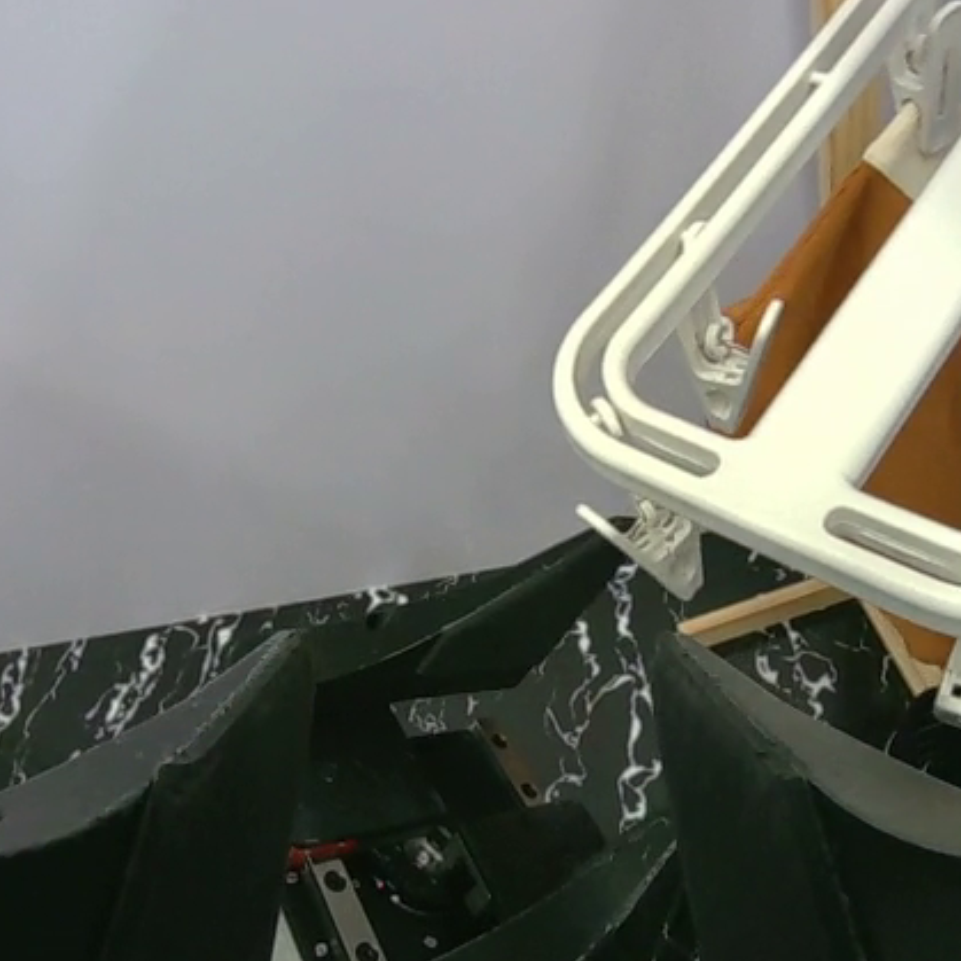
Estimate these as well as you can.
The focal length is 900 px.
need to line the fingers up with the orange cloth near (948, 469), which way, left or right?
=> right
